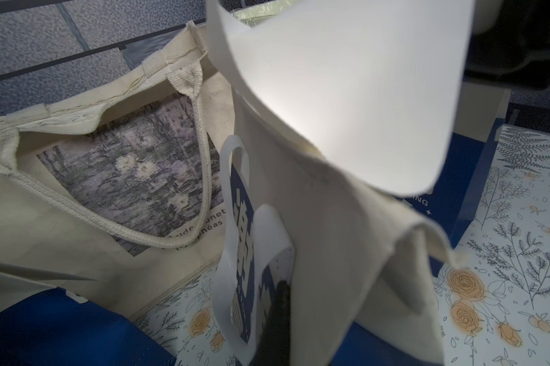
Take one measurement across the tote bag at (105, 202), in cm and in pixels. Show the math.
True size ≈ 30.3 cm
Endpoints: (62, 100), (148, 303)
Apparent size = √((148 - 62)² + (303 - 100)²) = 220 px
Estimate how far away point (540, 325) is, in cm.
25.0
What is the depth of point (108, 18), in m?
0.437
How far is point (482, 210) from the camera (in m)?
0.368
